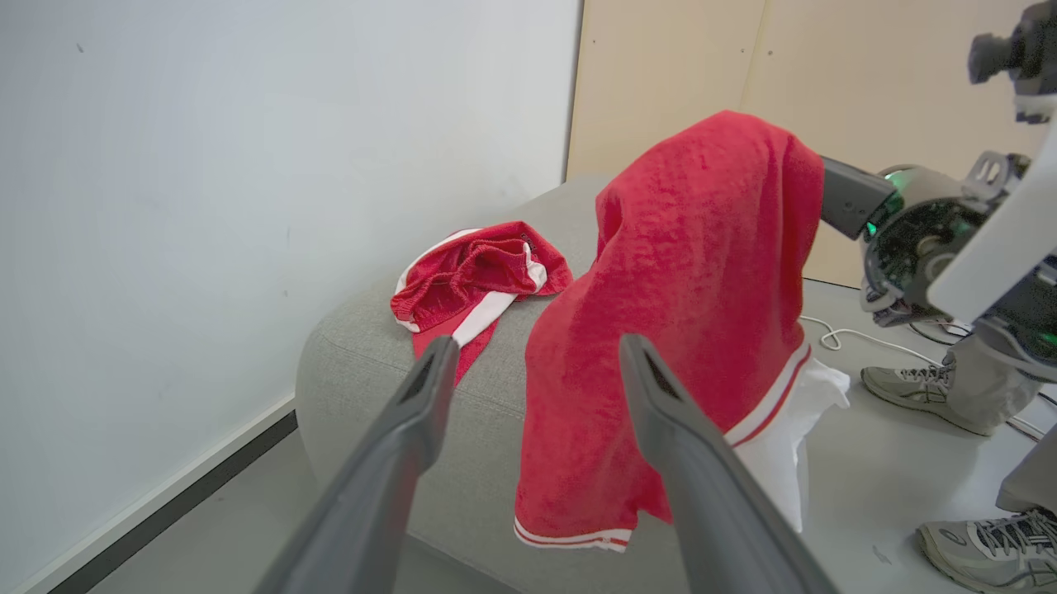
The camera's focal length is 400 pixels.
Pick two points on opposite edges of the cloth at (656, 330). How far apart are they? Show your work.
Actual size ~ 14.4 cm
Opposite edges: (536, 323), (804, 340)
Size in pixels = sqrt((804 - 536)**2 + (340 - 323)**2) = 269 px
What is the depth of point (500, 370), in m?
0.392
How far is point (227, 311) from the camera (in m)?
0.571
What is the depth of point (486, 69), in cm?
97.9
